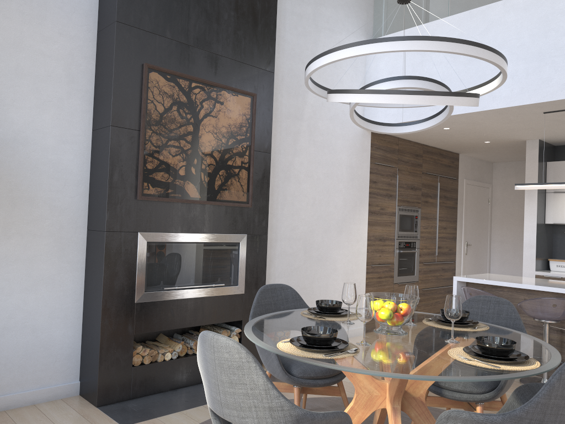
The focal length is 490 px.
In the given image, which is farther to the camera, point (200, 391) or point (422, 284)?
point (422, 284)

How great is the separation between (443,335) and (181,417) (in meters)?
1.83

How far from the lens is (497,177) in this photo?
27.1 feet

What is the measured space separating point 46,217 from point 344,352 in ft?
7.90

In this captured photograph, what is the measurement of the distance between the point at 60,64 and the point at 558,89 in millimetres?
4099

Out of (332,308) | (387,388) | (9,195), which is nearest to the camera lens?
(387,388)

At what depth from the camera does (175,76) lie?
372cm

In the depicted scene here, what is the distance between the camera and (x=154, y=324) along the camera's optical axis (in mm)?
3638

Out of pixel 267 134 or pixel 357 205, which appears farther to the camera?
pixel 357 205

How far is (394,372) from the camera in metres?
1.80

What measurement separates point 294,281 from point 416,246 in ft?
7.78

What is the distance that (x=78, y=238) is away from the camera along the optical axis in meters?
3.57

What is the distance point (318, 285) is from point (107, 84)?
3011 mm

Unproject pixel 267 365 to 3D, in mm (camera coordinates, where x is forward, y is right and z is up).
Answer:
(2951, -91, -927)

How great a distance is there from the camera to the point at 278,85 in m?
4.91

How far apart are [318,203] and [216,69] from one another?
1.94 m

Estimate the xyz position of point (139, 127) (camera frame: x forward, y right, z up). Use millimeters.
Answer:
(3542, -1036, 609)

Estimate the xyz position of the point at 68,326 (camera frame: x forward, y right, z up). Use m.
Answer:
(3.52, -1.54, -0.82)

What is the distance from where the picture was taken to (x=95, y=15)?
363 centimetres

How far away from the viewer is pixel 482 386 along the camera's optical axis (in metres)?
2.68

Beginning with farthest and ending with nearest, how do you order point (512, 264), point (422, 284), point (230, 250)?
point (512, 264) → point (422, 284) → point (230, 250)

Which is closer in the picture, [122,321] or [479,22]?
[122,321]

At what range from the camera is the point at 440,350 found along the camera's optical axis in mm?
2165
